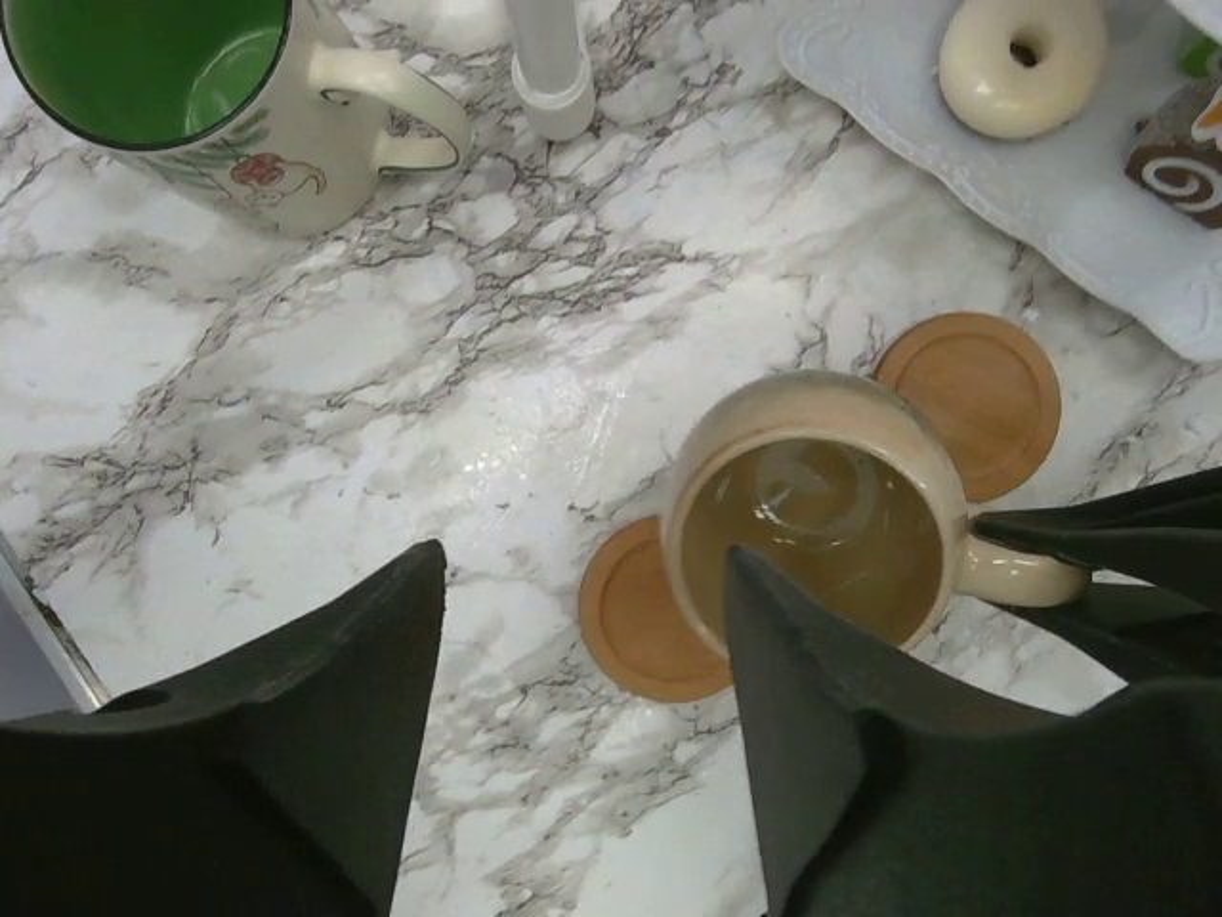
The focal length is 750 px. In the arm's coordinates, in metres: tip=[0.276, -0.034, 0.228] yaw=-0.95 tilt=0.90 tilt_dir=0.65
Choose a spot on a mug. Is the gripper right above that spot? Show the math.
Mug: at (249, 104)
Where the gripper would land: (620, 518)
Error right in the picture: about -0.122 m
Error up in the picture: about 0.145 m
Picture right, in the arm's axes = (cos(yaw), sin(yaw)) = (cos(-0.95), sin(-0.95)) = (0.582, -0.813)
Picture up, in the arm's axes = (-sin(yaw), cos(yaw)) = (0.813, 0.582)
Move = error right * picture right + error up * picture up = -0.122 * (0.582, -0.813) + 0.145 * (0.813, 0.582) = (0.047, 0.184) m
New position = tip + move = (0.276, -0.034) + (0.047, 0.184) = (0.323, 0.150) m
Length of the move = sqrt(0.047^2 + 0.184^2) = 0.190 m
Lined up (within 0.02 m)? 0.190 >= 0.02, so no
